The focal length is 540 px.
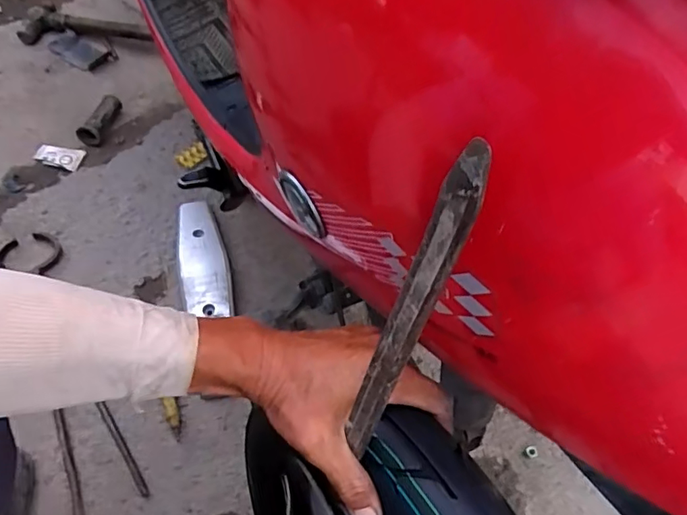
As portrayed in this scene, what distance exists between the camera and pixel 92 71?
3.758 feet

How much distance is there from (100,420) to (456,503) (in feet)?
1.87

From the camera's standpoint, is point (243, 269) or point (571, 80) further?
point (243, 269)

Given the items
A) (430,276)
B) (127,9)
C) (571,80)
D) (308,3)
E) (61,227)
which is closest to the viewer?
(430,276)

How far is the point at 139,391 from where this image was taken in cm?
33.1

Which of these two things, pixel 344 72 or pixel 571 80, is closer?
pixel 571 80

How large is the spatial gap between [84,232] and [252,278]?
0.951 ft

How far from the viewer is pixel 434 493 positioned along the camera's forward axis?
12.31 inches

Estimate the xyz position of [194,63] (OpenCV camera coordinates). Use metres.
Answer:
(-0.185, -0.242, 0.669)

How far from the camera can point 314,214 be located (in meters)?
0.36

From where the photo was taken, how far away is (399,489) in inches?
12.62

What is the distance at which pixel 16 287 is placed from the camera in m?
0.30

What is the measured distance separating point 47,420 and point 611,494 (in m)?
0.69

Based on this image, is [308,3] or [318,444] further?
[308,3]

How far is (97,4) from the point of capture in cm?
128.7

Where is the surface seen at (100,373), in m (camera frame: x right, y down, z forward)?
(-0.142, 0.068, 0.316)

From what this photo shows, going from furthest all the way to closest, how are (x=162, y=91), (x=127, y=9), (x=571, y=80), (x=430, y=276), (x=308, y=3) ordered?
(x=127, y=9), (x=162, y=91), (x=308, y=3), (x=571, y=80), (x=430, y=276)

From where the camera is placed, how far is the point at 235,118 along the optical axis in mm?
568

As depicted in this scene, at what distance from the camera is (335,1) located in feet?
1.34

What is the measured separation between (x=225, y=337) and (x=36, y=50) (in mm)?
1122

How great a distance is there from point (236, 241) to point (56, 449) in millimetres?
402

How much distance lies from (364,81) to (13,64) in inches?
39.16

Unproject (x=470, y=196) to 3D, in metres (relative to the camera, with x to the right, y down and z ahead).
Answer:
(0.049, -0.023, 0.205)
